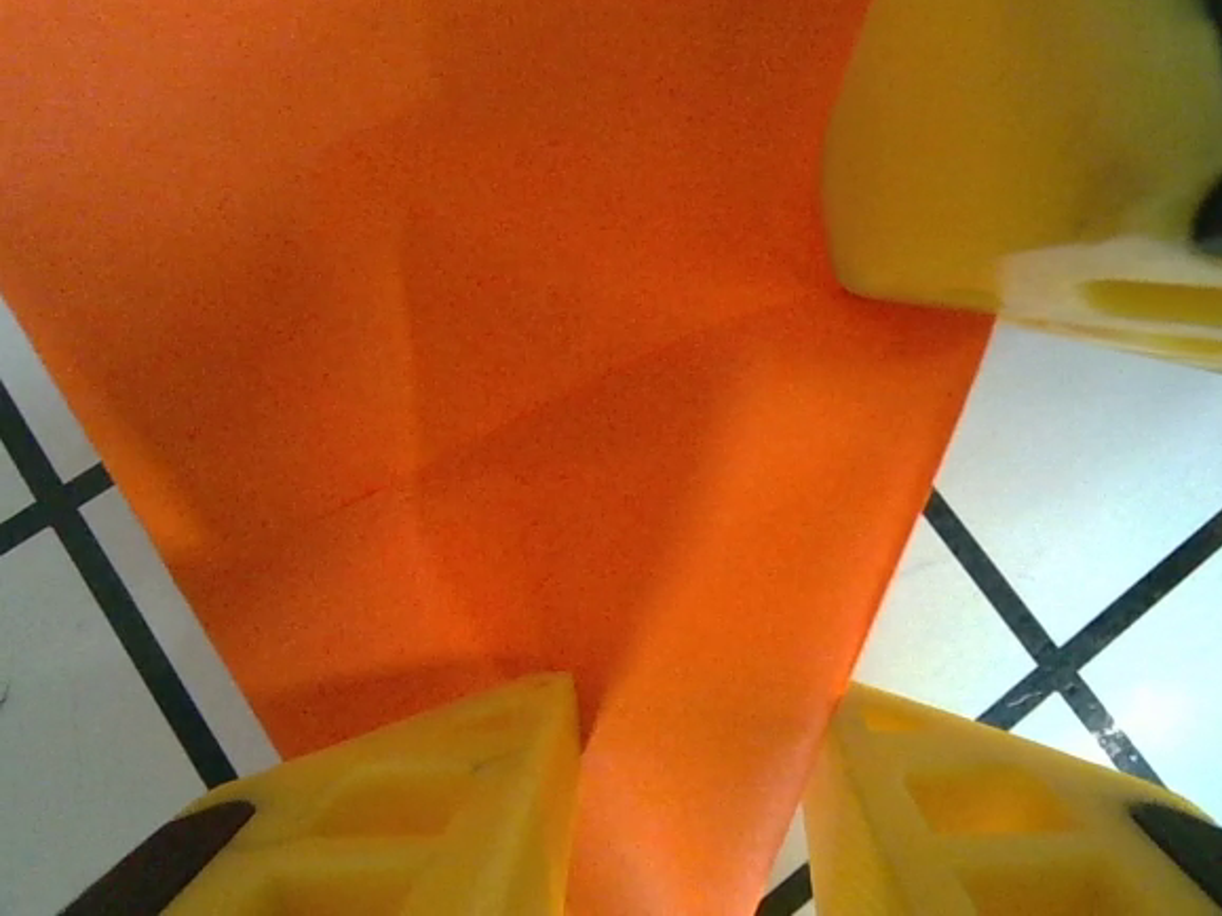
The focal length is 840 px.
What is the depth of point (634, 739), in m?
0.101
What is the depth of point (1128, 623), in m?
0.120
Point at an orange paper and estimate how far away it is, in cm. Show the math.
Position in the image: (414, 273)
Endpoints: (77, 409), (957, 409)
Span in pixels = 957 - 77 = 880 px
Real span ≈ 11.5 cm
Depth = focal length * real span / span in pixels = 840 * 11.5 / 880 = 11.0 cm
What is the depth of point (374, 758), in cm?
7.2
